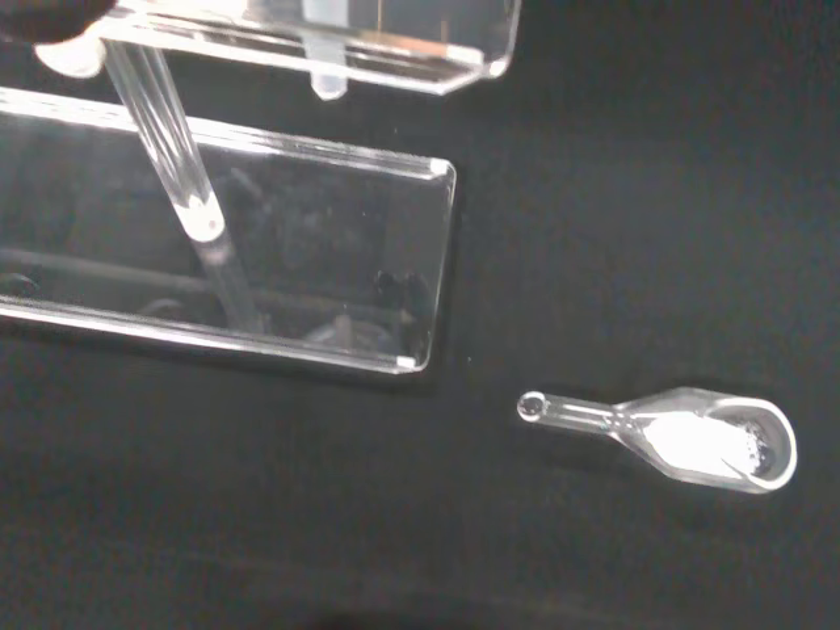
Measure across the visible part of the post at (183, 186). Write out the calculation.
Physical size ≈ 1.6 cm
Opposite edges: (167, 194), (208, 175)
Apparent size = √((208 - 167)² + (194 - 175)²) = 45 px
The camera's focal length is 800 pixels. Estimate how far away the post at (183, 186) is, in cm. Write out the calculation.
Depth = focal length × physical size / apparent size = 800 × 1.6 / 45 = 28.4 cm
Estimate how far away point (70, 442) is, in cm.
30.6
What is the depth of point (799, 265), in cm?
35.4
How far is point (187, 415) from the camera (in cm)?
31.2
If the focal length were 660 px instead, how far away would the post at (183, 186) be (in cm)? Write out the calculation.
Depth = focal length × physical size / apparent size = 660 × 1.6 / 45 = 23.5 cm
